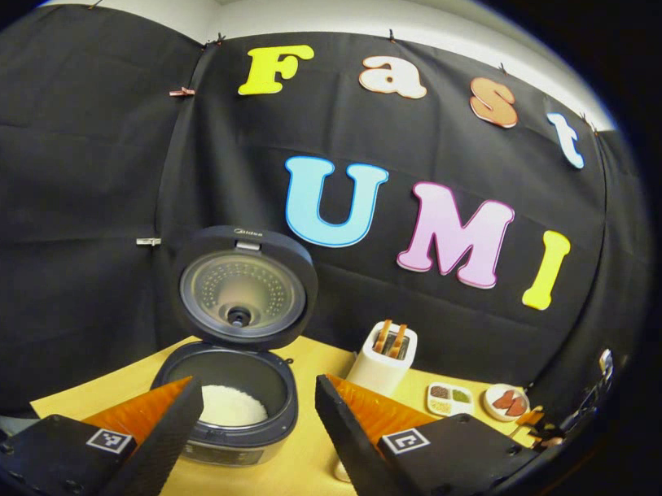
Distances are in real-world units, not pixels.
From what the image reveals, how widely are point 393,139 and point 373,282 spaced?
51.4 centimetres

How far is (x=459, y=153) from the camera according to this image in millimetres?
694

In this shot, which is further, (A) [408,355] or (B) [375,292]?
(B) [375,292]

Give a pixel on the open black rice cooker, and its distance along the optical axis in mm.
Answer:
[230, 419], 338 mm

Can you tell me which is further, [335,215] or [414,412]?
[335,215]

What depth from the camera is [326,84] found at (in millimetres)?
771

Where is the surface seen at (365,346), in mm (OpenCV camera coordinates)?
(88, 246, 547)

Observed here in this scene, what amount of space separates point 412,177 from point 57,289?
120.1 cm

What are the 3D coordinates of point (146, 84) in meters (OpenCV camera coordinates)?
(-0.628, -0.752, 0.623)

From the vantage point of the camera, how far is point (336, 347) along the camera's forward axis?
830 mm

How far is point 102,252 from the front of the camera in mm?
636

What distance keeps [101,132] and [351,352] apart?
3.886 ft

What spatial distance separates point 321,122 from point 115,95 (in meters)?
0.746

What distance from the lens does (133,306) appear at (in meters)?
0.790

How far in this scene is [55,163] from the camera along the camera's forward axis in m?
0.400

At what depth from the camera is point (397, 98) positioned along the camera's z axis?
73.3 cm

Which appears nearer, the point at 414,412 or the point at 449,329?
the point at 414,412

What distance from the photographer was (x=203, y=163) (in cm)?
86.0
